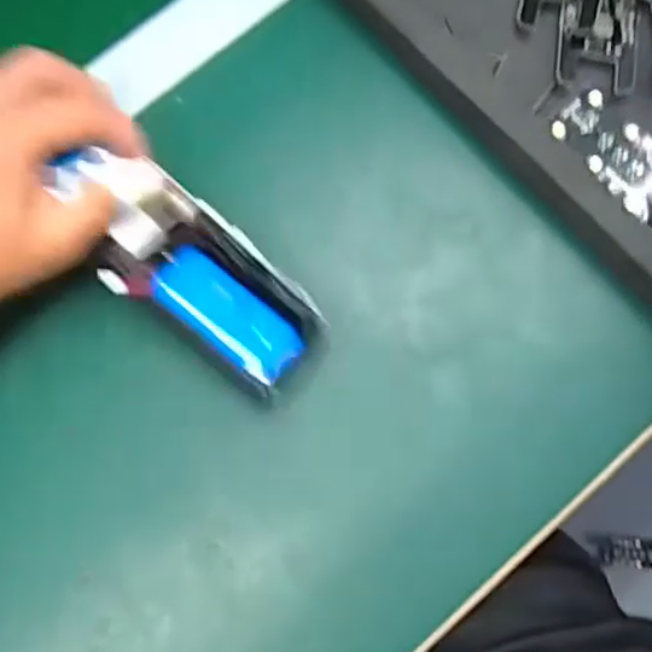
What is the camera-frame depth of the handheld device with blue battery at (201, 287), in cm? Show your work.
Opposite edges: (50, 160), (304, 360)
True size parallel to the image plane ≈ 15.0 cm
Size in the image = sqrt((304 - 50)^2 + (360 - 160)^2) = 323 px
Focal length ≈ 770 px
Depth = focal length * true size / size in the image = 770 * 15.0 / 323 = 35.8 cm
